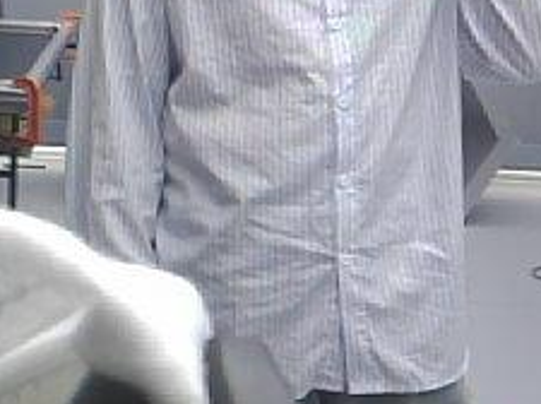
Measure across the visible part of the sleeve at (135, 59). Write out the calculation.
True size ≈ 8.0 cm
Edge pixels: (79, 55), (173, 63)
Size in pixels = √((173 − 79)² + (63 − 55)²) = 94 px
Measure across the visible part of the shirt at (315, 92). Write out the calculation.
True size ≈ 35.4 cm
Edge pixels: (85, 14), (459, 141)
Size in pixels = √((459 − 85)² + (141 − 14)²) = 395 px
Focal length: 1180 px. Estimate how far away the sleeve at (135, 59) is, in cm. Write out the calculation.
Distance from the camera = focal length × true size / size in pixels = 1180 × 8.0 / 94 = 100.4 cm
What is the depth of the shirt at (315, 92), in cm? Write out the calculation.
Distance from the camera = focal length × true size / size in pixels = 1180 × 35.4 / 395 = 105.8 cm
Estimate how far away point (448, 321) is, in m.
1.08
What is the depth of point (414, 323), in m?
1.06
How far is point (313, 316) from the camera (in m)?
1.02
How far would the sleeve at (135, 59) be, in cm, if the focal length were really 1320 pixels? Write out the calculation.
Distance from the camera = focal length × true size / size in pixels = 1320 × 8.0 / 94 = 112.3 cm
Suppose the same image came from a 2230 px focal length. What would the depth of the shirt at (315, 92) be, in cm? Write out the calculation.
Distance from the camera = focal length × true size / size in pixels = 2230 × 35.4 / 395 = 199.9 cm
